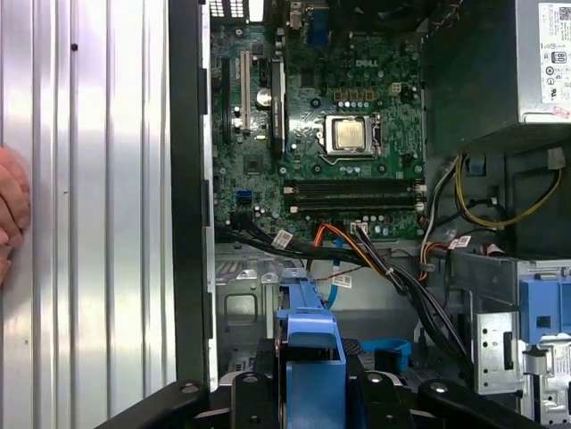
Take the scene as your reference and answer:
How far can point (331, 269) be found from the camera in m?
0.363

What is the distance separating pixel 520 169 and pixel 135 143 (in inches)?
17.67

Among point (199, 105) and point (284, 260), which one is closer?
point (199, 105)

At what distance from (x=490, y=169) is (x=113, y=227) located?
0.455 meters

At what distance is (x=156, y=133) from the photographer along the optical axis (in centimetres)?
41.0

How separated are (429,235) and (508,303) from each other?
13.8cm

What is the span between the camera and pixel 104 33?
41.0 centimetres

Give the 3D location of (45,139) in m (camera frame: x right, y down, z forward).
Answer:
(-0.275, -0.092, 0.402)

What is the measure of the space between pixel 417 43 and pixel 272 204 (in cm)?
25.8

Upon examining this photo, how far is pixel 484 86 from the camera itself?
314 millimetres

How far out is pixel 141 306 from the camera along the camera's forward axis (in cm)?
40.1

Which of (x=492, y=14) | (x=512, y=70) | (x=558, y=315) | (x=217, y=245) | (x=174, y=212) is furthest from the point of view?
(x=217, y=245)

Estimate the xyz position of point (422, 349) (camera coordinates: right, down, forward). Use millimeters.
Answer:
(166, 156, 420)

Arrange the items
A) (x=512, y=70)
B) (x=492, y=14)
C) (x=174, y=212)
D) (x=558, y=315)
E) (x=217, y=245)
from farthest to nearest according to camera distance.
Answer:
1. (x=217, y=245)
2. (x=492, y=14)
3. (x=512, y=70)
4. (x=558, y=315)
5. (x=174, y=212)

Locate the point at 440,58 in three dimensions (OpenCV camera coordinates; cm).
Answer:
(17.5, -17.9, 39.1)

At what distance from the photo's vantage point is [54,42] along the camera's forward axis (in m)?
0.406

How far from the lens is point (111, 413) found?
39.8 cm

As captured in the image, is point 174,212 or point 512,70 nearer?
point 174,212

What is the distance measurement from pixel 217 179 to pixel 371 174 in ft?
0.580

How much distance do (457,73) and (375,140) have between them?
105 millimetres

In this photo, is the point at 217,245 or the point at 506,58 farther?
the point at 217,245

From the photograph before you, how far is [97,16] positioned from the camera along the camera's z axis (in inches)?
16.13

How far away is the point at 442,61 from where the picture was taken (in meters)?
0.384
